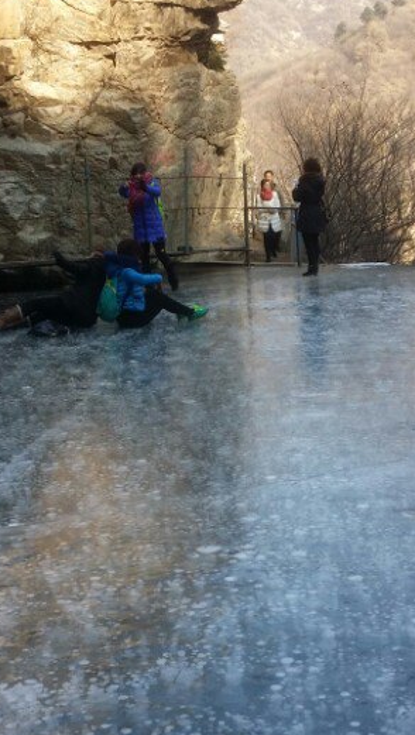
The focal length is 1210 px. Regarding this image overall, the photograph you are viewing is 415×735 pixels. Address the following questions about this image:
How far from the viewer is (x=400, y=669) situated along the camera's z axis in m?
3.65

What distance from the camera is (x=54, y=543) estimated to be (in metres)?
5.09

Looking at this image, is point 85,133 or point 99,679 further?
point 85,133

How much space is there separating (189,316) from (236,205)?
7.97m

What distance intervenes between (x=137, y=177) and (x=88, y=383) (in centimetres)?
623

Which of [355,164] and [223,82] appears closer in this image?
[223,82]

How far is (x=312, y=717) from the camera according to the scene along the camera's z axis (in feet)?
11.0

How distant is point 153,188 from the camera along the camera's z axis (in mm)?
15062

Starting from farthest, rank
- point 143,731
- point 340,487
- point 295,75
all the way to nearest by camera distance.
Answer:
point 295,75
point 340,487
point 143,731

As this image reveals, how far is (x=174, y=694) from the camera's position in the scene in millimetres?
3551

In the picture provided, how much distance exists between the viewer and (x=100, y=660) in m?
3.84

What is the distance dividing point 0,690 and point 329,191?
93.5 feet

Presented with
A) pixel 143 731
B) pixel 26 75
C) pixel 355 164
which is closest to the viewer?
pixel 143 731

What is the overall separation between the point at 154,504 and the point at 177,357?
15.3 feet

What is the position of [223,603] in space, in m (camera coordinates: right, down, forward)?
(0.06, 0.84, 4.28)

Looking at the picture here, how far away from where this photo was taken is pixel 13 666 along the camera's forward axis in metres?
3.85

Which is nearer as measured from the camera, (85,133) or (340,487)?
(340,487)

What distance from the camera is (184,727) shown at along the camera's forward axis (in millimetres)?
3344

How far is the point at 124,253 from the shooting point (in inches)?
454

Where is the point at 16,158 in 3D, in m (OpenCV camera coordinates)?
(-2.51, -2.74, 16.22)

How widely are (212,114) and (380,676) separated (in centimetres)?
1602

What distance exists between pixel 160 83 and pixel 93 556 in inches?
549

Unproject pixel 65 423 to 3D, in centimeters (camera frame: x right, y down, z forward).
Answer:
(-87, 35, 749)
